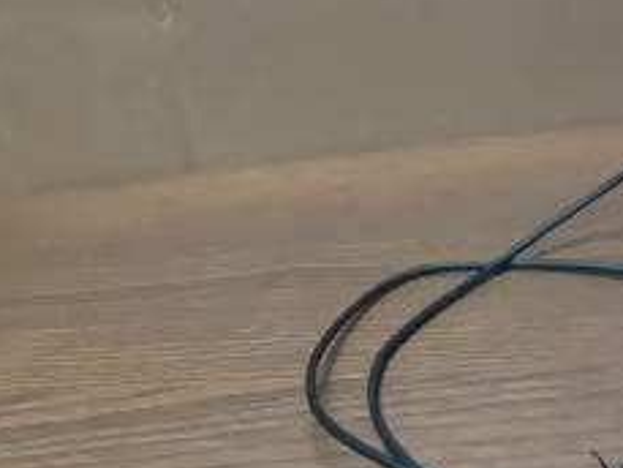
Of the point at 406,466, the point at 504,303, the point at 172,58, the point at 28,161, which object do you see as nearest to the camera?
the point at 406,466

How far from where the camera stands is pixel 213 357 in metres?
0.443

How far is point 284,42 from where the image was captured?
0.609m

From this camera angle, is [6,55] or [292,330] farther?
[6,55]

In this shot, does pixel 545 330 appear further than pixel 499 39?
No

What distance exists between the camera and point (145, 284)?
0.519 m

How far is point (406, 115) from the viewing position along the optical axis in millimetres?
626

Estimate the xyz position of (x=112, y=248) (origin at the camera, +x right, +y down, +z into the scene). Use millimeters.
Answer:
(-130, 10, 566)

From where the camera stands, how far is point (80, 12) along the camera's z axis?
1.997 feet

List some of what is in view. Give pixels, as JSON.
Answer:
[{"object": "cable", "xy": [561, 409]}]

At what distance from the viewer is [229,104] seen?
0.633 m

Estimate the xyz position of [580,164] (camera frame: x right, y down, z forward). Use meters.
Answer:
(0.164, -0.044, 0.571)

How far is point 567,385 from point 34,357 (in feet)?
0.876

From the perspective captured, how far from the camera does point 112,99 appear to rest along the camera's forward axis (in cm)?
63.7

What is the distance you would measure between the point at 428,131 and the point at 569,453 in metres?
0.315

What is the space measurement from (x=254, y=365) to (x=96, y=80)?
295 millimetres

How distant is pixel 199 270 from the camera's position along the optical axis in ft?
1.716

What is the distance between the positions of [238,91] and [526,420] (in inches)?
13.31
